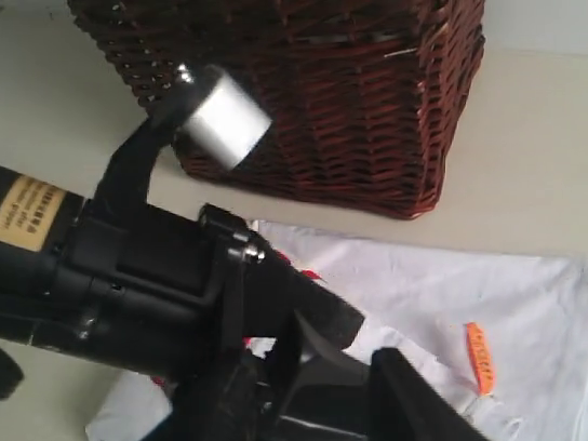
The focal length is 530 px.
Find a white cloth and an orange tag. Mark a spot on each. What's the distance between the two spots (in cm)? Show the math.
White cloth: at (538, 308), depth ≈ 43.0 cm
Orange tag: at (478, 348), depth ≈ 41.7 cm
Offset in the image plane ≈ 6.0 cm
Depth offset = 43.0 − 41.7 = 1.3 cm
Straight-line distance = √(offset in the image plane² + depth offset²) = √(6.0² + 1.3²) = 6.1 cm
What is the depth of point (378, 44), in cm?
32.5
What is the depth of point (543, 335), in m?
0.418
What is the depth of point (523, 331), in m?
0.424
